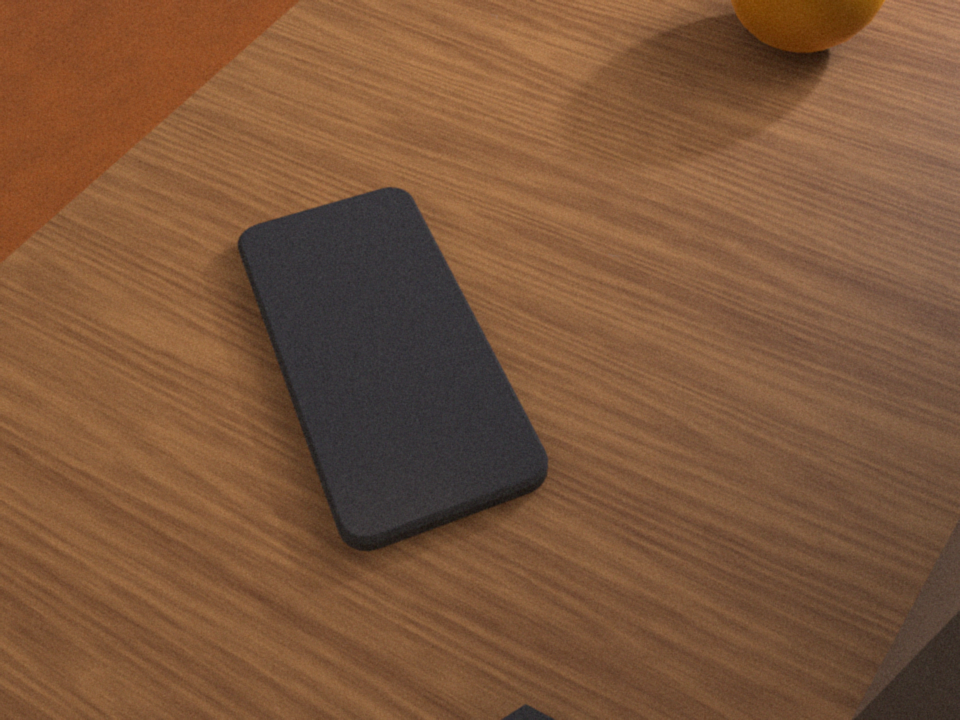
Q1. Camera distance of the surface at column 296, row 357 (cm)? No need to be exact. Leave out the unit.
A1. 36

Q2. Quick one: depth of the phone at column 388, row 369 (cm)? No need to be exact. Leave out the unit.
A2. 35

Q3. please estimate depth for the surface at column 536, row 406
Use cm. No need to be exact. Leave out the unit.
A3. 35

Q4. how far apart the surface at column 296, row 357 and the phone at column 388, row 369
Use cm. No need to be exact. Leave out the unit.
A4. 3

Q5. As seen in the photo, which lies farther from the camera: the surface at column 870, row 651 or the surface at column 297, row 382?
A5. surface at column 297, row 382

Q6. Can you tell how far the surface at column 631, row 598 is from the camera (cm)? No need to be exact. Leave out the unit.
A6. 31

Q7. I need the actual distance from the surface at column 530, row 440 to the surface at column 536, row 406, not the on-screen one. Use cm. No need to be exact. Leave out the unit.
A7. 2

